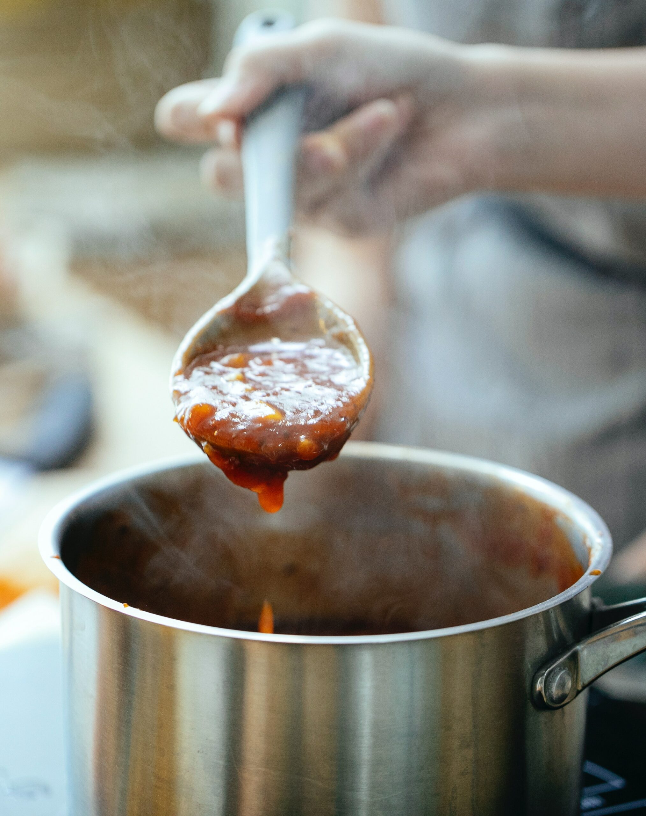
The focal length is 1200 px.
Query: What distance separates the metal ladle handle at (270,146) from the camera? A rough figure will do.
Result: About 488 mm.
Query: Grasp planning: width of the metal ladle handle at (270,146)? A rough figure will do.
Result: About 22 mm.
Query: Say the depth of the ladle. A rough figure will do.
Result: About 474 mm.
